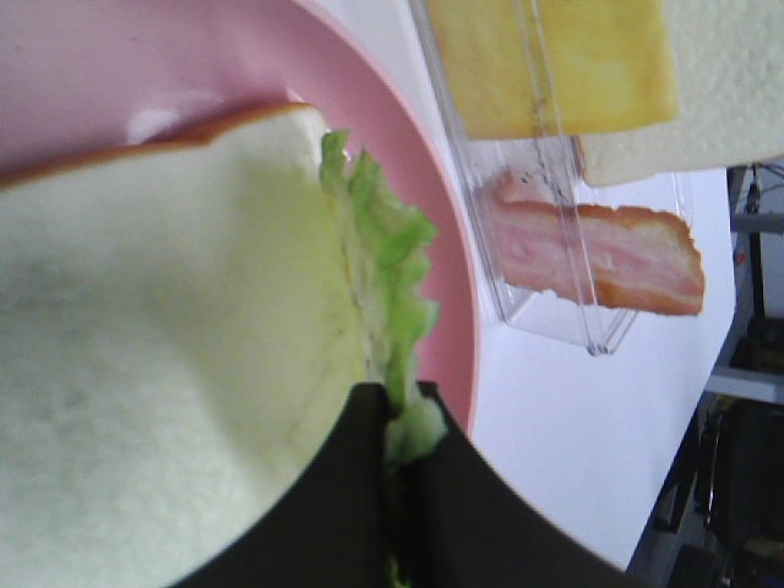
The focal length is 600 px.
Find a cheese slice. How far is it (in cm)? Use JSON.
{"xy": [608, 64], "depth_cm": 19.7}
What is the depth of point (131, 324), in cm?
12.7
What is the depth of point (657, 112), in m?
0.20
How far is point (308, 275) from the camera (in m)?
0.16
